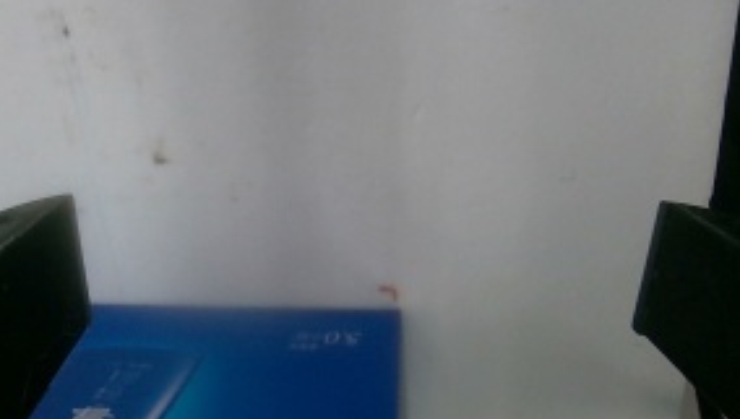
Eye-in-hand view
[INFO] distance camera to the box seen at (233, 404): 23.0 centimetres
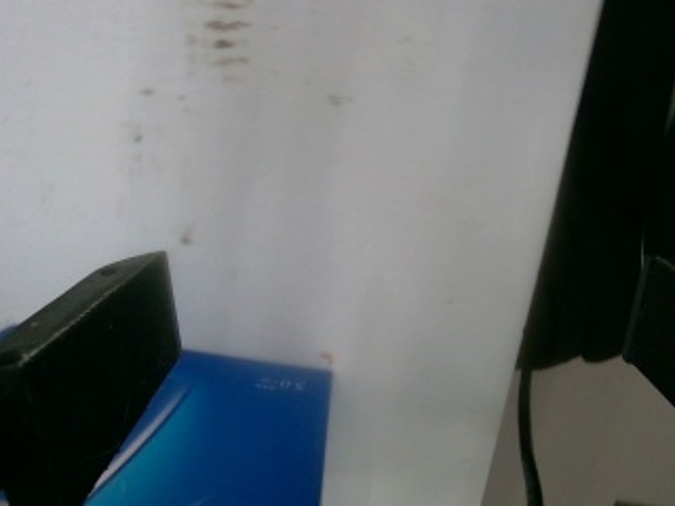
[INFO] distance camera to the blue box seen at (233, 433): 26.5 centimetres
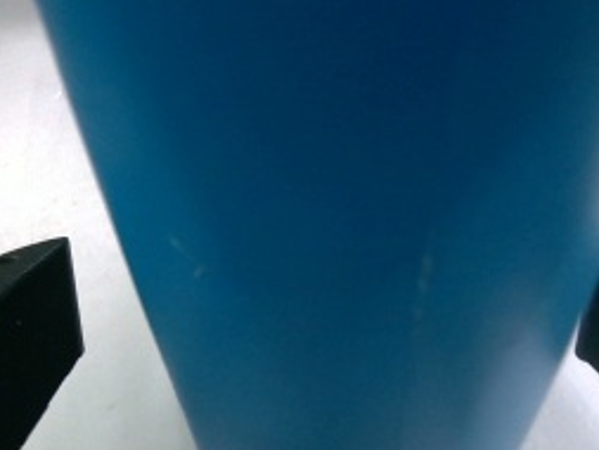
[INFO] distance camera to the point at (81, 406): 15.4 centimetres
